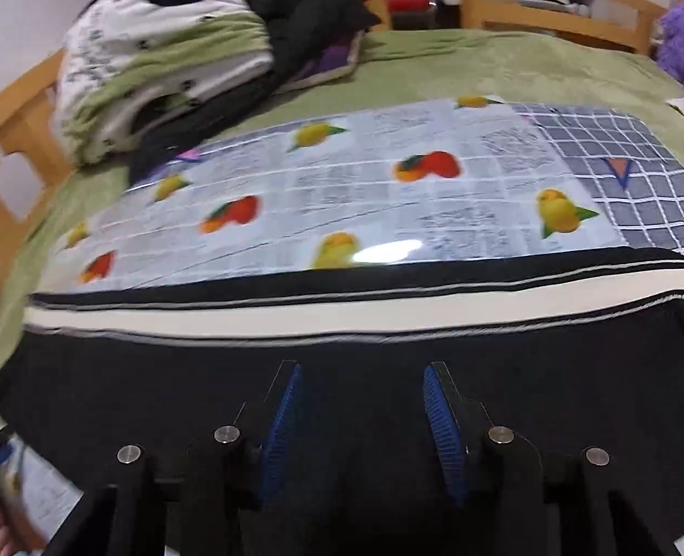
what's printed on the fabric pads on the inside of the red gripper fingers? the fingers are black, with plain blue ridged inner pads
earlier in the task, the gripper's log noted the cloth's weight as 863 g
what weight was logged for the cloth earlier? the cloth's weight was logged as 863 g.
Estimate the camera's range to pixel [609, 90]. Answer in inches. 18.9 inches
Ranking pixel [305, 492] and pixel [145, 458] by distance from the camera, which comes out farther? Pixel [305, 492]
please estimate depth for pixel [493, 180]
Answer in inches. 13.6 inches
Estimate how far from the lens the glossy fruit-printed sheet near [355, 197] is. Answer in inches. 14.6 inches
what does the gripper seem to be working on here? it looks like it's handling a piece of dark fabric laid out flat, maybe to fold or straighten it.
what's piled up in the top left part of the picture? it's a bunched-up pile of bedding or cloth, with a white and green patterned piece next to a black one.
